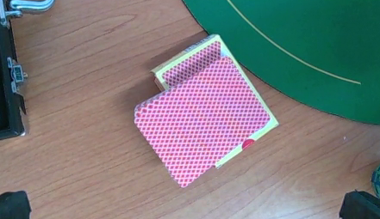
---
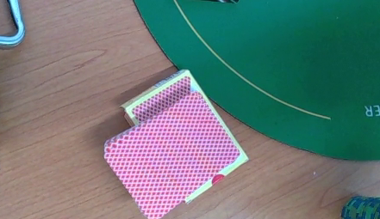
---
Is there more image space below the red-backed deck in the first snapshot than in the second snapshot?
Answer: yes
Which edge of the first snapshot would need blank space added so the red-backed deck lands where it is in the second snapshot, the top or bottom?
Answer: top
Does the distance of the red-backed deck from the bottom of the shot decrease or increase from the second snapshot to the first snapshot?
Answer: increase
